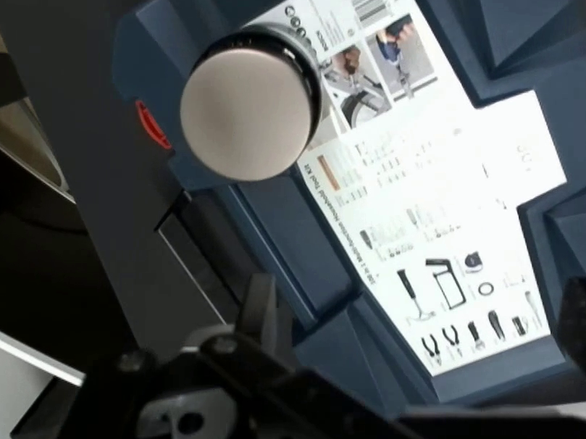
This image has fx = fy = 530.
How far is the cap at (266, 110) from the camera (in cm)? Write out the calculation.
Actual size ≈ 5.5 cm
Edge pixels: (197, 60), (310, 141)
Size in pixels = √((310 − 197)² + (141 − 60)²) = 139 px
Distance from the camera = focal length × actual size / size in pixels = 530 × 5.5 / 139 = 21.0 cm
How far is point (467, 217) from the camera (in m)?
0.359
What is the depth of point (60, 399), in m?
1.067
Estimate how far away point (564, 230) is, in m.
0.358
